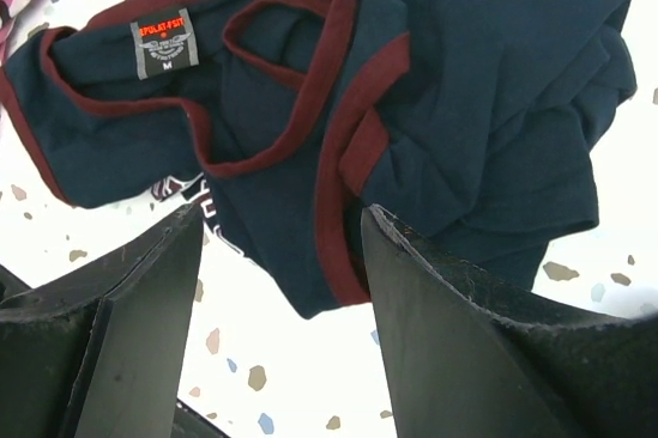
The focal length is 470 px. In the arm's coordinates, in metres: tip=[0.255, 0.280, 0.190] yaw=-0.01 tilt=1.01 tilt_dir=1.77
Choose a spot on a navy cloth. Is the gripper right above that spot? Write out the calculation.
Navy cloth: pixel (440, 79)
Where the gripper would land: (348, 209)
Gap right in the picture ≈ 0.050 m
Gap up in the picture ≈ 0.068 m
Picture right, in the arm's axes = (cos(yaw), sin(yaw)) = (cos(-0.01), sin(-0.01)) = (1.000, -0.010)
Picture up, in the arm's axes = (-sin(yaw), cos(yaw)) = (0.010, 1.000)
Move = gap right × picture right + gap up × picture up = 0.050 × (1.000, -0.010) + 0.068 × (0.010, 1.000) = (0.051, 0.068) m
Target = tip + move = (0.255, 0.280) + (0.051, 0.068) = (0.306, 0.348) m
Distance to move = √(0.051² + 0.068²) = 0.085 m
Lined up (within 0.02 m)? 0.085 ≥ 0.02, so no
